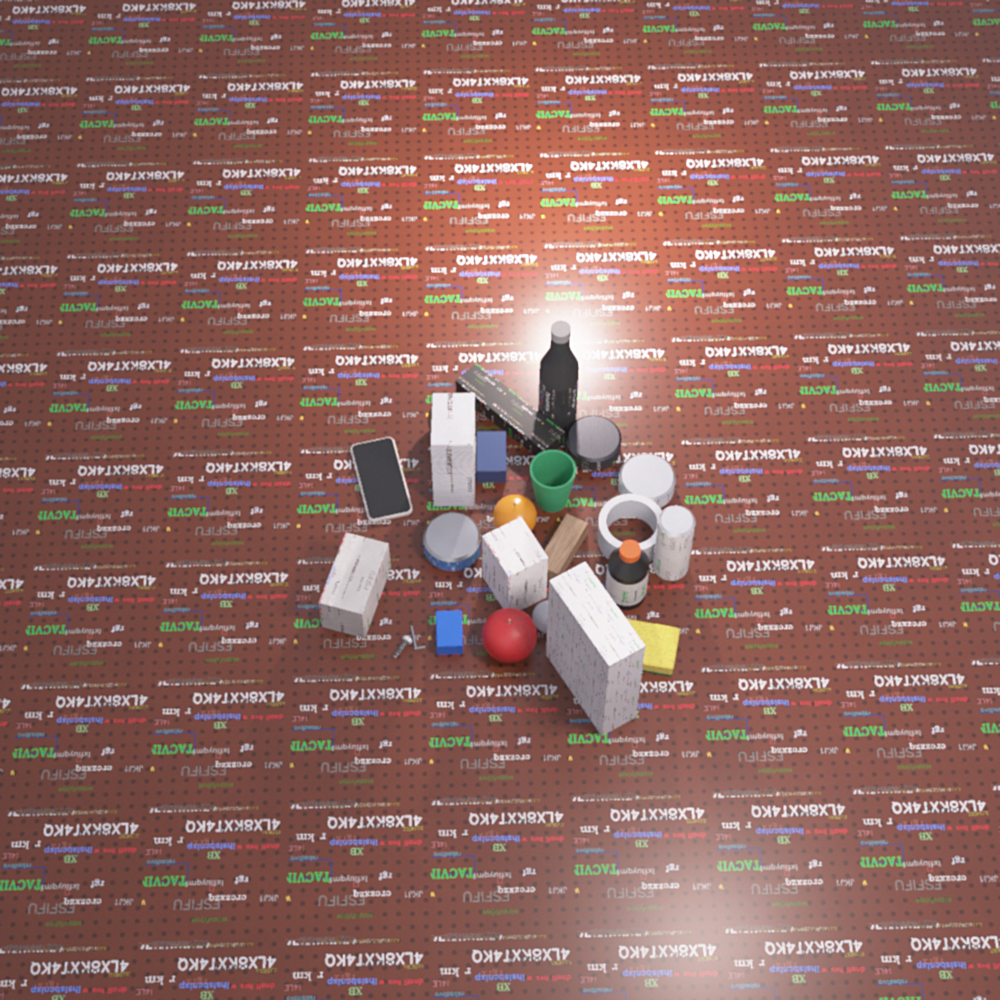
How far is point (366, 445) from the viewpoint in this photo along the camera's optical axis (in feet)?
10.151

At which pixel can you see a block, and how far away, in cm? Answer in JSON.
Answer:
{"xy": [449, 632], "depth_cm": 290.5}

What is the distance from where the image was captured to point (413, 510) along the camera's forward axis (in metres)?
3.043

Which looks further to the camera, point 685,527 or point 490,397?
point 490,397

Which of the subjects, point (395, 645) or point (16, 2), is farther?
point (16, 2)

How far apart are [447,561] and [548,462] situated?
21.7 centimetres

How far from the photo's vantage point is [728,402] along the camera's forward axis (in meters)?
3.146

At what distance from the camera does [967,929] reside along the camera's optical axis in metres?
2.700

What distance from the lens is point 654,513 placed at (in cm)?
298.7

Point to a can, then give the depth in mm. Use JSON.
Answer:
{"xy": [648, 478], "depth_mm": 3031}

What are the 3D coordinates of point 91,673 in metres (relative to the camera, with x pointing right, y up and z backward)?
(-0.587, -0.249, -2.900)

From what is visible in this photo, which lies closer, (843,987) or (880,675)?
(843,987)

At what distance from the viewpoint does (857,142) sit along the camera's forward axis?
11.234 ft

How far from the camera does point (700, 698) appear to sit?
287.9cm

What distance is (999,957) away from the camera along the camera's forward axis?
268.0 cm

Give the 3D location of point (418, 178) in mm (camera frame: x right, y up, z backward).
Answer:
(-137, 539, -3383)

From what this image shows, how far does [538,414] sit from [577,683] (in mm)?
467

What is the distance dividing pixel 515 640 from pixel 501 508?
0.226 metres

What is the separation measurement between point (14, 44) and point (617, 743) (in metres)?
1.683
